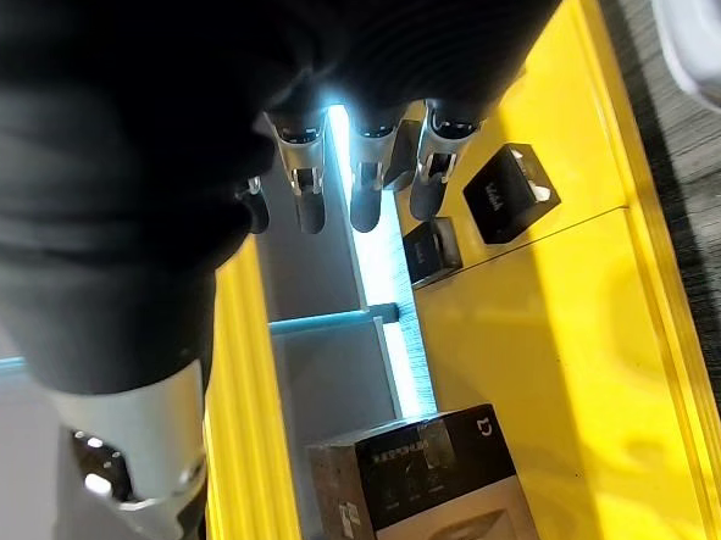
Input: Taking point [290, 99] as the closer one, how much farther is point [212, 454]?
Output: approximately 19.3cm
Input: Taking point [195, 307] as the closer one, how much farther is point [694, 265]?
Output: approximately 44.0cm
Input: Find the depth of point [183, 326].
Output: approximately 6.3cm
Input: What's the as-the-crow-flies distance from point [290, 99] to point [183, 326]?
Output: approximately 5.1cm
